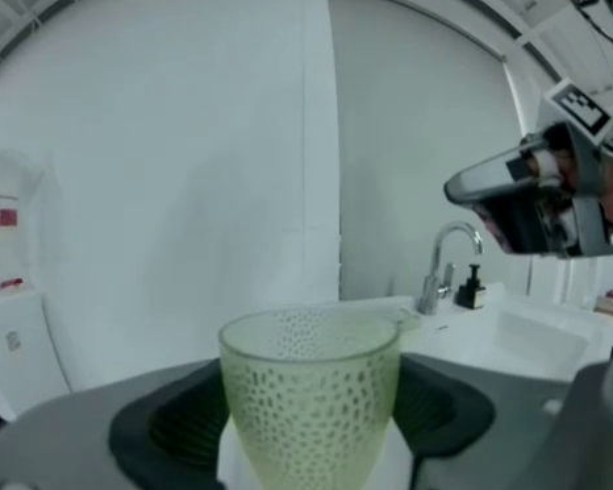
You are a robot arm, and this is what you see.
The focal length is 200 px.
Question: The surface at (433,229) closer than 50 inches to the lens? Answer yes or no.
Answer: Yes.

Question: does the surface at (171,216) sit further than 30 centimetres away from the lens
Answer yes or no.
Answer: Yes.

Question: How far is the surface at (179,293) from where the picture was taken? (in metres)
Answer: 0.449 metres.

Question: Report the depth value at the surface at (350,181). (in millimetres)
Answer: 677 millimetres.

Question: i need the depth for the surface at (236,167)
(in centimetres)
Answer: 47.2 centimetres.

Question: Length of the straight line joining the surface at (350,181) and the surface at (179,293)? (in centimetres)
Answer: 63.4 centimetres.

